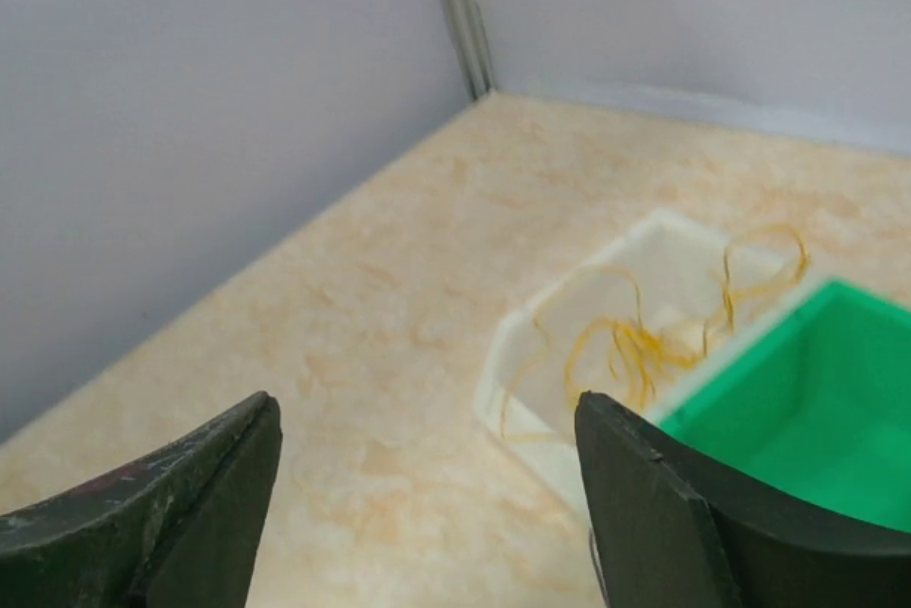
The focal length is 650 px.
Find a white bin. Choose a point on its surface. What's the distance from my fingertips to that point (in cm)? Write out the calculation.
Where the fingertips would meet: pixel (431, 405), depth ≈ 14.9 cm
White bin: pixel (533, 344), depth ≈ 39.9 cm
Ahead = object depth - fingertip depth = 39.9 - 14.9 = 25.0 cm
Right of the fingertips ≈ 5.7 cm
Down from the fingertips ≈ -0.2 cm
Straight-line distance = sqrt(ahead^2 + right^2 + down^2) = sqrt(25.0^2 + 5.7^2 + (-0.2)^2) = 25.6 cm
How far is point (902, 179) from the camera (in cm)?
50.0
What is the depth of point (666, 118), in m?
0.666
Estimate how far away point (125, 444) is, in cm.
54.1
